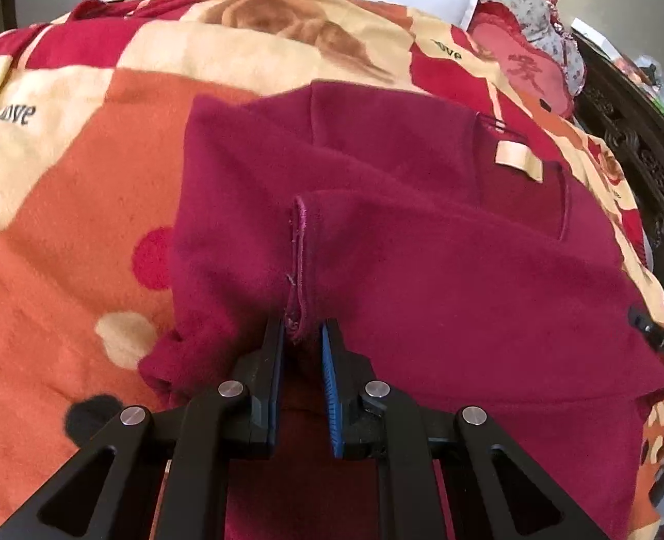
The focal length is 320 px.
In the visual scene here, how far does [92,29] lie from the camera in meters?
0.145

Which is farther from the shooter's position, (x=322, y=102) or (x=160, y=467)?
(x=322, y=102)

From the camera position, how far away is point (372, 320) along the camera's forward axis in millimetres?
137

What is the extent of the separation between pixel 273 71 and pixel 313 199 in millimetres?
108

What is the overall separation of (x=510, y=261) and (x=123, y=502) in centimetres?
20.1

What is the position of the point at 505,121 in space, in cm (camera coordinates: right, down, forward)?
(23.2, -18.7, 33.7)

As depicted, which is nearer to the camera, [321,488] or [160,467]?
[160,467]

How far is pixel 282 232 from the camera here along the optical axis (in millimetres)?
135

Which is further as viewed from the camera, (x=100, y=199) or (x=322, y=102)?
(x=322, y=102)

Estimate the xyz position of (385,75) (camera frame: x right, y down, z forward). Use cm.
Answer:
(4.5, -15.1, 21.5)

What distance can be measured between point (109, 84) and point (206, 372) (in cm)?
19.7

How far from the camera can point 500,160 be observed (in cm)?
19.7

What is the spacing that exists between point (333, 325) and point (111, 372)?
0.094 meters

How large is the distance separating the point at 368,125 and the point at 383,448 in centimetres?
16.1

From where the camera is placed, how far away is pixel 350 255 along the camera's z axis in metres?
0.138

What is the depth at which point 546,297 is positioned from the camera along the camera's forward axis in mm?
166

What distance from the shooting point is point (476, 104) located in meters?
0.334

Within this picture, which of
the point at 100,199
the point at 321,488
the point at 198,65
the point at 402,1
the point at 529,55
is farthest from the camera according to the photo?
the point at 529,55

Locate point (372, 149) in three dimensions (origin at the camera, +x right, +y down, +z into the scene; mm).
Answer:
(24, -68, 170)

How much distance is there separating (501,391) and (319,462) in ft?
0.312

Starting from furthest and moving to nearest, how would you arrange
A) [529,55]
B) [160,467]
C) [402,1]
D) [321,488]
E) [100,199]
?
[529,55] → [402,1] → [100,199] → [321,488] → [160,467]

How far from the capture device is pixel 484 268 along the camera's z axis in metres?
0.161

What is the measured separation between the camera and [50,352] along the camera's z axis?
0.308 ft
